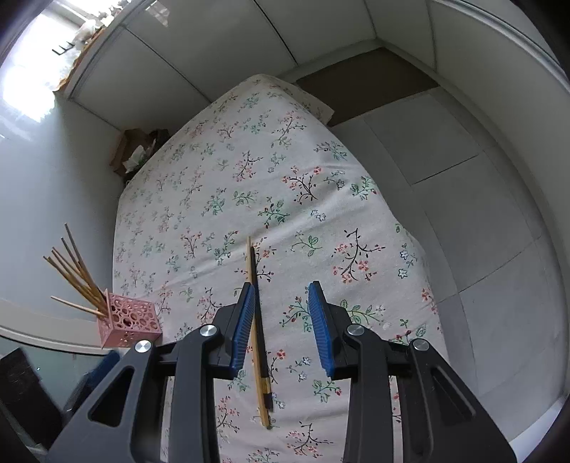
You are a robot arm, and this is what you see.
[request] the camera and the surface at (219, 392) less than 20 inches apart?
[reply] yes
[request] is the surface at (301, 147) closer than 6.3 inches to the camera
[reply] no
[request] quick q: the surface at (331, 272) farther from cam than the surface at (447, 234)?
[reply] no
